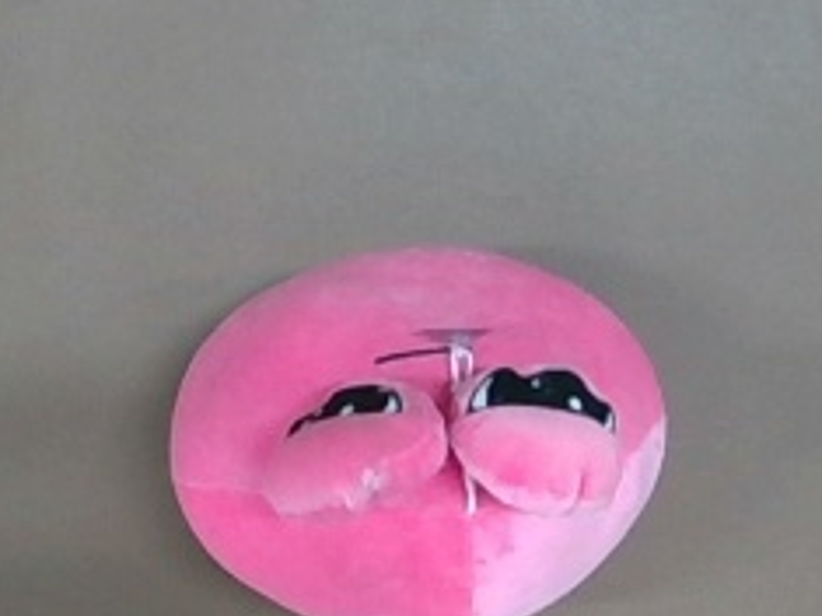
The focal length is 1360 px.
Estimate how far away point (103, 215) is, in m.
0.588
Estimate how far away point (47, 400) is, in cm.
60.0
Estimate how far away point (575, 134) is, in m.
0.582
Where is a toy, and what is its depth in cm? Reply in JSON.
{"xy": [417, 432], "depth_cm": 40.8}
